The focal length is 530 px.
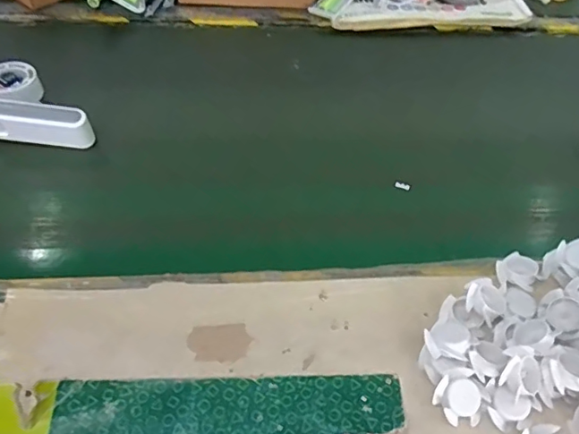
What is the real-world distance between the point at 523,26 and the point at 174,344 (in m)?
0.647

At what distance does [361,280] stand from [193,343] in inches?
5.93

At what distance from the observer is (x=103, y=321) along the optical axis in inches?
16.59

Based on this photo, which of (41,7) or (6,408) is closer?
(6,408)

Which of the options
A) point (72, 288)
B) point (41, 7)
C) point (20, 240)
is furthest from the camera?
point (41, 7)

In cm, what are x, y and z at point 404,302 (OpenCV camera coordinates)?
(9.8, 7.3, 43.8)

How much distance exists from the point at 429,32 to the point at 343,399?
543mm

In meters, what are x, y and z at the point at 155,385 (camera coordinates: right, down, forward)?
(-0.098, 0.124, 0.389)

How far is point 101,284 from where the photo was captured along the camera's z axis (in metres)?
0.446

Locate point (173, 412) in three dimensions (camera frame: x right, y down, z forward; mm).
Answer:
(-82, 141, 378)

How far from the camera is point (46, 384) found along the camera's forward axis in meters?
0.376

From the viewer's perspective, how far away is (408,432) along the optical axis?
0.372m

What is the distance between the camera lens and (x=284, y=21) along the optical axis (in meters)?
0.736

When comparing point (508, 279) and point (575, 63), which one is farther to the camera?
point (575, 63)

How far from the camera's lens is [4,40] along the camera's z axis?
2.329 feet

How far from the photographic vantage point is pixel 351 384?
0.396 m

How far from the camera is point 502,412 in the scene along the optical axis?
37.7 centimetres

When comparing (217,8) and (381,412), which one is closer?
(381,412)

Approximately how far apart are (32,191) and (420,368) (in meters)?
0.429

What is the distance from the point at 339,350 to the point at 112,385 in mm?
171

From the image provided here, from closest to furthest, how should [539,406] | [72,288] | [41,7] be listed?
1. [539,406]
2. [72,288]
3. [41,7]

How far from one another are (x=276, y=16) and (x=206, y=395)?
546 mm

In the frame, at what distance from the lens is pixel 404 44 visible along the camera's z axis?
0.717 m
